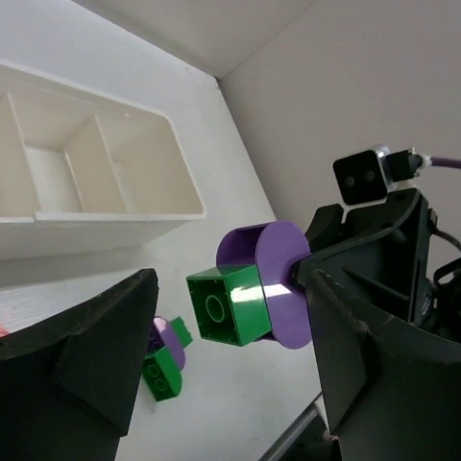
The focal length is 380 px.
The divider at (0,138) closer than 10 centimetres to the fingertips? Reply YES or NO.
=> NO
What's the fingertip-to-target distance if the target is the green lego at (230,309)?
=> 2.3 centimetres
